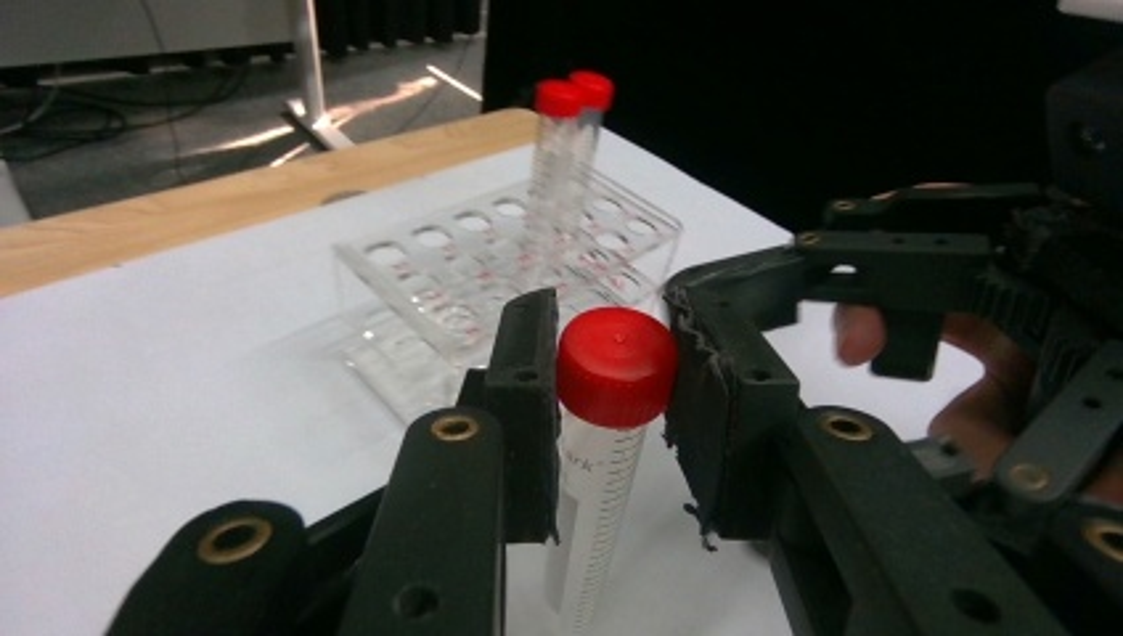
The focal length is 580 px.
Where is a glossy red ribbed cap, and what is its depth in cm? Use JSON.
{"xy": [618, 353], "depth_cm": 8.9}
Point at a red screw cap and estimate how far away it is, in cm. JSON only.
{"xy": [597, 86], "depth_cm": 28.2}
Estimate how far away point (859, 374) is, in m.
0.345
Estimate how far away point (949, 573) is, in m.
0.046
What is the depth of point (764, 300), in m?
0.172
